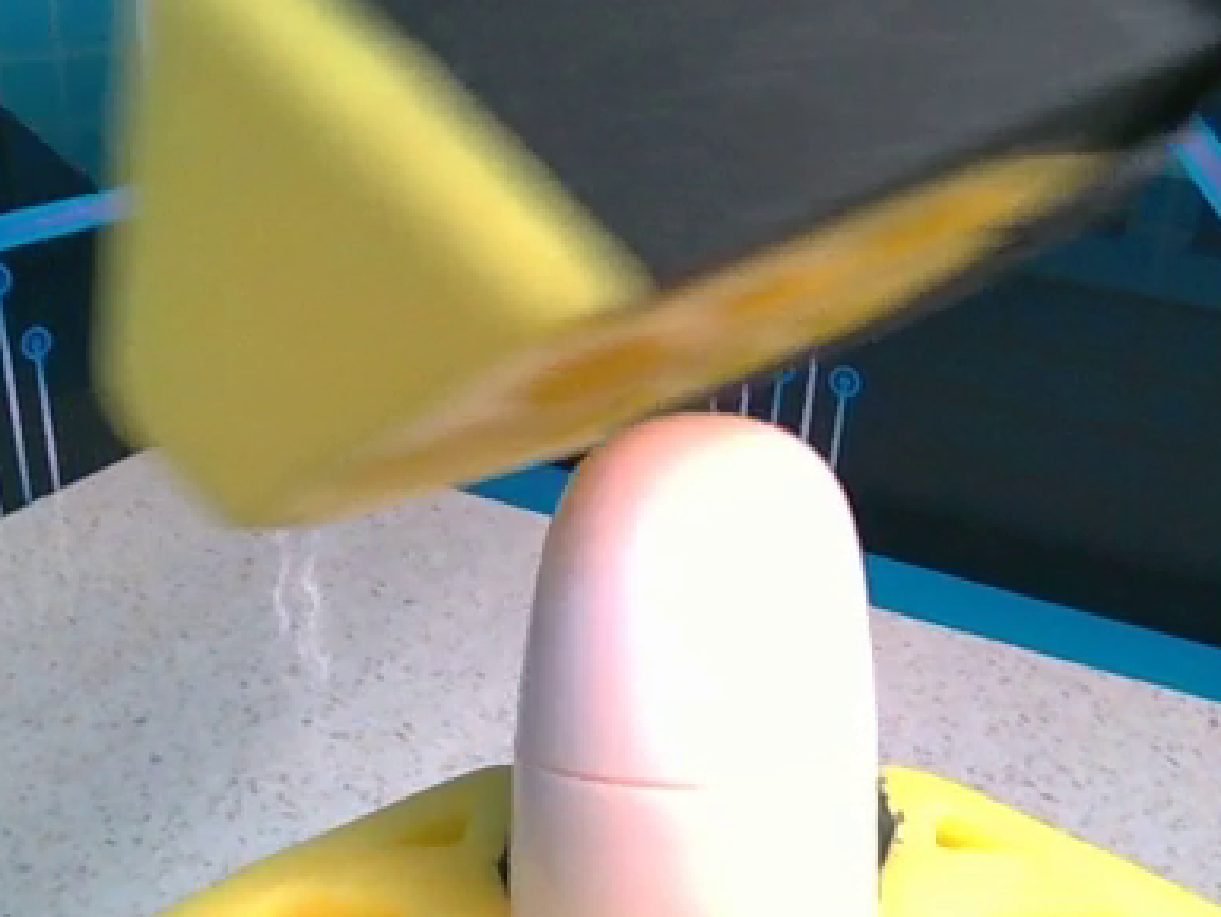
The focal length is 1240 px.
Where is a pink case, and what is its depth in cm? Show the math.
Pixel: (689, 747)
Edge pixels: (515, 785), (876, 785)
Size in the image = 876 − 515 = 361 px
True size ≈ 2.0 cm
Depth = focal length × true size / size in the image = 1240 × 2.0 / 361 = 6.9 cm
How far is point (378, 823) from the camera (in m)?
0.081
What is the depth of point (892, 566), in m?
0.683
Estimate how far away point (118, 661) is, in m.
0.537
